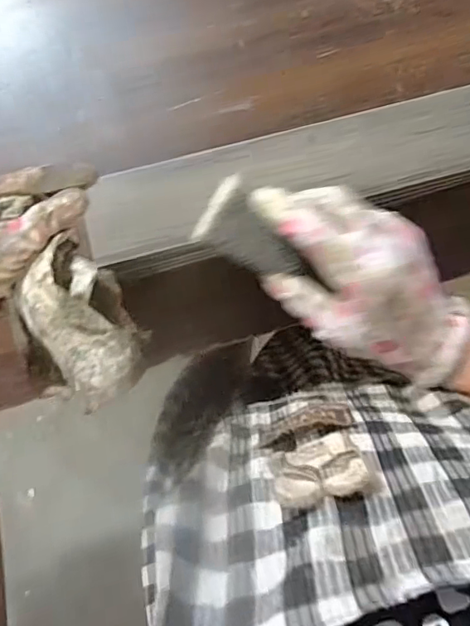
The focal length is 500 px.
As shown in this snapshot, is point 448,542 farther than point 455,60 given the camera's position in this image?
No

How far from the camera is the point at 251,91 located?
462 millimetres

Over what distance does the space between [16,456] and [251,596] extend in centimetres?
114.3

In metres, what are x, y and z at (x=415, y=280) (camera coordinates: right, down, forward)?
(0.104, -0.023, 0.300)

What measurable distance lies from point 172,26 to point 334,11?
168 millimetres

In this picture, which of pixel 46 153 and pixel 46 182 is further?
pixel 46 153

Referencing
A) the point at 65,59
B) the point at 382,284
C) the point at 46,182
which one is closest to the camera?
the point at 382,284

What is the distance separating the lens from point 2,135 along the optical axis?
17.36 inches

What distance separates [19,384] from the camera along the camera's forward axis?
43.5 centimetres

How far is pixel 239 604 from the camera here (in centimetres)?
21.9

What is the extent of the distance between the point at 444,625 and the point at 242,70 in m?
0.431

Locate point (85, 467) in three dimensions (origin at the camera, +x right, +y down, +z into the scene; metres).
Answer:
(-0.360, 0.346, 1.297)

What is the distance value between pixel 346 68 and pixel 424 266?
0.863 ft

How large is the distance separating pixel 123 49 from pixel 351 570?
455mm

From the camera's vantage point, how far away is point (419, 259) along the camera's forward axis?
1.002ft

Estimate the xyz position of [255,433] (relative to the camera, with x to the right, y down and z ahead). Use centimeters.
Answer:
(1.0, 6.1, 30.0)

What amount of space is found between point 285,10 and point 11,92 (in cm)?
28.6

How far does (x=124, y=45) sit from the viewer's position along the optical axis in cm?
45.4

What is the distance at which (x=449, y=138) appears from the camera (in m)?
0.345

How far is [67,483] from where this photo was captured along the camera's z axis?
1279mm

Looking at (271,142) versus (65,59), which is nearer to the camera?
(271,142)

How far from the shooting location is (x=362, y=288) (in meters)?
0.292

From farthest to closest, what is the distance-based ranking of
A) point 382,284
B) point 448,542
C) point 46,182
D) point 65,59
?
1. point 65,59
2. point 46,182
3. point 382,284
4. point 448,542
